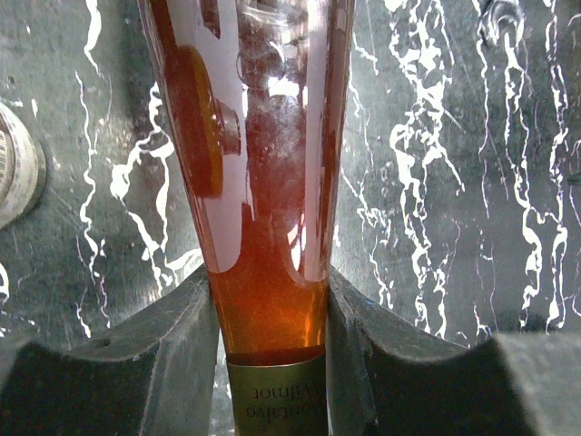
- camera proximity the point at [29, 19] vs the point at [178, 384]: The point at [178, 384]
- Euclidean the point at [178, 384]–the point at [82, 203]: 19.8 cm
- sensor-to-point at [241, 188] distance: 9.6 cm
- the point at [220, 225] depth (from camera): 10.1 cm
- the point at [323, 101] observed depth: 9.7 cm
- more distant of the point at [324, 400] / the point at [82, 203]: The point at [82, 203]
- d(the point at [241, 188], the point at [323, 101]): 2.9 cm
